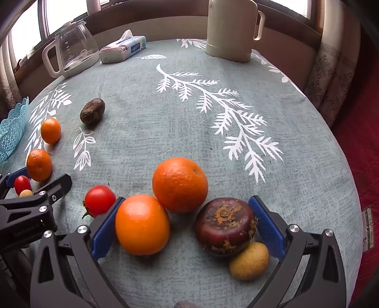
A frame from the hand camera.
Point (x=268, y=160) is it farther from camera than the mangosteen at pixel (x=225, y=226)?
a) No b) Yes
b)
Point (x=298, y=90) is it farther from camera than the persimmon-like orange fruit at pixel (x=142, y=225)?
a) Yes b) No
a)
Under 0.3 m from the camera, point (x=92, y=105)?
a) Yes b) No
a)
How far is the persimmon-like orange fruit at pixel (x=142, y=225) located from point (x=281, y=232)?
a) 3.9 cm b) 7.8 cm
b)
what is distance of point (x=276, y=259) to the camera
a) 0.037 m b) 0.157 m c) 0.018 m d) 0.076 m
d)
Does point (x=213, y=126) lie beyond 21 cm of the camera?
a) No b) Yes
a)
